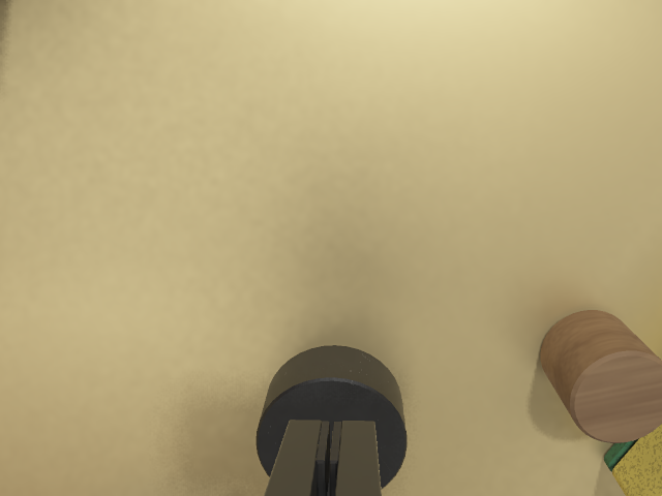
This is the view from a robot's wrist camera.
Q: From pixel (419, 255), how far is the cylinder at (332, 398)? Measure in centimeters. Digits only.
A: 5.1
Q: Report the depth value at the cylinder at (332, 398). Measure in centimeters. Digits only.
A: 16.9
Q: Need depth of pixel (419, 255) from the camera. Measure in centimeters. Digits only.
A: 17.6
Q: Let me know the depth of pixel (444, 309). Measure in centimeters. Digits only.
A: 18.2
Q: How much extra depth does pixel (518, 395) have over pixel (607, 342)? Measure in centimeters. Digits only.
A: 3.2
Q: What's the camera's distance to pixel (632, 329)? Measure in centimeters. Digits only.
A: 18.1
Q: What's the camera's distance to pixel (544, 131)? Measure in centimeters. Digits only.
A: 16.3
